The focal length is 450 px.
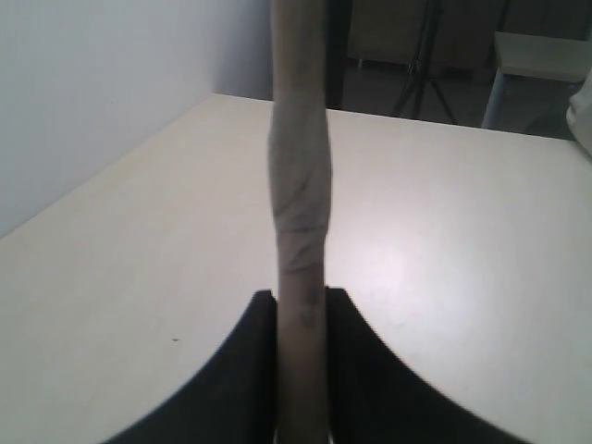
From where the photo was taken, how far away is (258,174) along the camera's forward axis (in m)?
0.644

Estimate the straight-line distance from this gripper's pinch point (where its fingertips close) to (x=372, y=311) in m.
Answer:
0.312

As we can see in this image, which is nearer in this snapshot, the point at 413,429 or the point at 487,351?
the point at 413,429

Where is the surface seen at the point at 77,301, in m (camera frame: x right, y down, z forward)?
(-0.192, 0.088, 0.406)

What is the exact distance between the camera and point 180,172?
0.638 m

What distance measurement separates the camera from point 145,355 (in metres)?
0.356

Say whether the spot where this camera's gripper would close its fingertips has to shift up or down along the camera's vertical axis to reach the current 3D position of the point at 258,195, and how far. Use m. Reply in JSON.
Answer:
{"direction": "up", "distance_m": 0.040}

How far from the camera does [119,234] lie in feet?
1.638

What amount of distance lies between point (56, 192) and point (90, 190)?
0.046m

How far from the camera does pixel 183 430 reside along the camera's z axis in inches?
2.43

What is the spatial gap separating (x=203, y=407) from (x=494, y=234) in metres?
0.535

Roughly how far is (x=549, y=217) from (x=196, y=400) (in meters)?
0.615

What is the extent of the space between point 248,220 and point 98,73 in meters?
0.264

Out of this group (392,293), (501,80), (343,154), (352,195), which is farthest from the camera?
(501,80)

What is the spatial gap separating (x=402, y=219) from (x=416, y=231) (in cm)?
2.7

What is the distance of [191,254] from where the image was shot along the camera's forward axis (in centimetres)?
47.4

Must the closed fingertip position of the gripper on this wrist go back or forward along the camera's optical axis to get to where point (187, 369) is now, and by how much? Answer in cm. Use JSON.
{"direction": "forward", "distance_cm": 22.8}

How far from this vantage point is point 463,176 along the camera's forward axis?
67.6cm

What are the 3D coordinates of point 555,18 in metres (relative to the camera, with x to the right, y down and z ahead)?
(1.854, -1.296, 3.265)

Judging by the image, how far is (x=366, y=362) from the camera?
0.080 m

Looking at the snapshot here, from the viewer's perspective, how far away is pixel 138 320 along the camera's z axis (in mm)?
388

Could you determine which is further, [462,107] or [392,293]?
[462,107]

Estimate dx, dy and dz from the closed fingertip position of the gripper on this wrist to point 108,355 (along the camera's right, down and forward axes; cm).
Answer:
(-14.5, 8.7, 23.5)

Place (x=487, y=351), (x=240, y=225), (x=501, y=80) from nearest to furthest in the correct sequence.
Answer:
(x=487, y=351) < (x=240, y=225) < (x=501, y=80)

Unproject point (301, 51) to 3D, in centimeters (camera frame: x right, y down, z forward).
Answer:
(0.1, -2.9, 8.7)

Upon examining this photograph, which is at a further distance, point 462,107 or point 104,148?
point 462,107

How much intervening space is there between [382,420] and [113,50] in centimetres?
62.3
